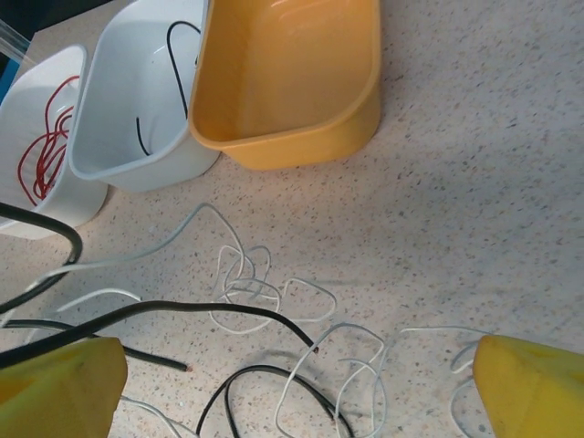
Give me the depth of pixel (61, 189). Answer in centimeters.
Approx. 36.1 cm
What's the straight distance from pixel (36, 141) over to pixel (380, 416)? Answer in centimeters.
Approx. 54.1 cm
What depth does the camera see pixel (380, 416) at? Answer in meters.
Approx. 0.228 m
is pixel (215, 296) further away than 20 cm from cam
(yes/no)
Yes
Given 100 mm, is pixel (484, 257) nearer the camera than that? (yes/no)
No
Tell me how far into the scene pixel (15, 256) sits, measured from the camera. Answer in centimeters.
Approx. 45.9 cm
